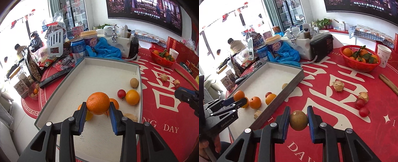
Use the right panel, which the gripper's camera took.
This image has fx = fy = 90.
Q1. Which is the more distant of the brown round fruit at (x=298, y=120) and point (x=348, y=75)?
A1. point (x=348, y=75)

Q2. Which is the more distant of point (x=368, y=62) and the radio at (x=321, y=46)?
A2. radio at (x=321, y=46)

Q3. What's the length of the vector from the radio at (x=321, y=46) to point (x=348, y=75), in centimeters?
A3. 15.2

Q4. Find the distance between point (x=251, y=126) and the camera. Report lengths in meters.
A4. 0.151

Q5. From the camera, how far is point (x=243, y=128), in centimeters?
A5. 18.0

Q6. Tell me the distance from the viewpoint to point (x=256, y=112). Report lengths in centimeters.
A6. 19.1

